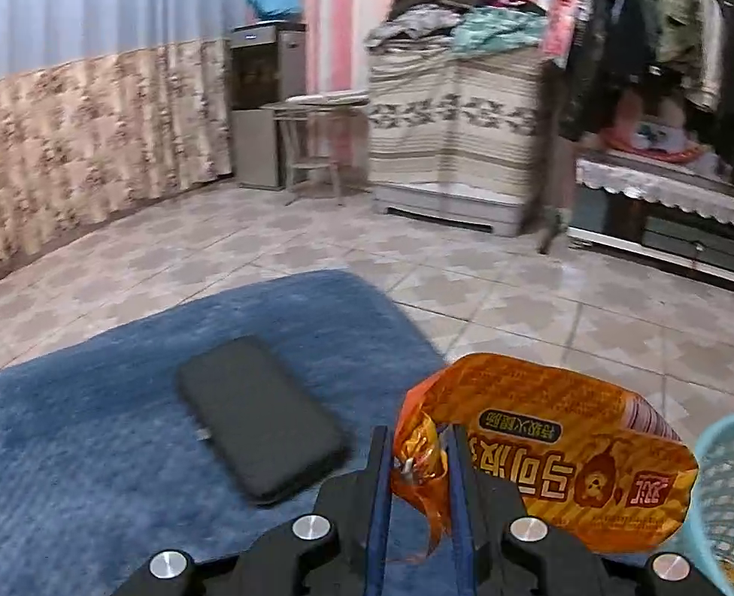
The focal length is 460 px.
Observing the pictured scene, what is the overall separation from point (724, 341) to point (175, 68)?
119.94 inches

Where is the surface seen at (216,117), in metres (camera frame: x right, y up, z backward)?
(-0.989, 1.168, -2.752)

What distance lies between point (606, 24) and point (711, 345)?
1231 mm

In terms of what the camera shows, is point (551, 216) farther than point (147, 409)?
Yes

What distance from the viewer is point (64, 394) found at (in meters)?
0.334

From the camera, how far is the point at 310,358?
0.377 meters

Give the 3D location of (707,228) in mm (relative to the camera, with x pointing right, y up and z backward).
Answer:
(1421, 321, -1568)

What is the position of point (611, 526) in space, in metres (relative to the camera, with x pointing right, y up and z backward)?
(0.088, -0.084, -0.138)

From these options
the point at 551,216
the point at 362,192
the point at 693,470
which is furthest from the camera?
the point at 362,192

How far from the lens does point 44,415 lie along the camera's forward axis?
31.4 centimetres

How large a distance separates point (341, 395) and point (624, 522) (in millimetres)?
231

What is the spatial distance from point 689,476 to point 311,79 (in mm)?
2967

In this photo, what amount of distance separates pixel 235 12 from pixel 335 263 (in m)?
2.046

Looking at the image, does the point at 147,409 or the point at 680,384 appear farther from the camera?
the point at 680,384

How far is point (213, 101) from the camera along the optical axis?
2683mm

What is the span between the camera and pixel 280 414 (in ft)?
1.015

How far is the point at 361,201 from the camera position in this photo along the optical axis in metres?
2.491

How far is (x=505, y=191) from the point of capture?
6.303 feet

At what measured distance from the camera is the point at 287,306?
0.440 metres

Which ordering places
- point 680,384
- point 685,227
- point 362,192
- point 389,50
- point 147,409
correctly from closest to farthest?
point 147,409 < point 680,384 < point 685,227 < point 389,50 < point 362,192

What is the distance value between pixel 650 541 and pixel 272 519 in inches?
8.02

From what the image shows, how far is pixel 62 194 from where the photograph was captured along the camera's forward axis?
207.0cm
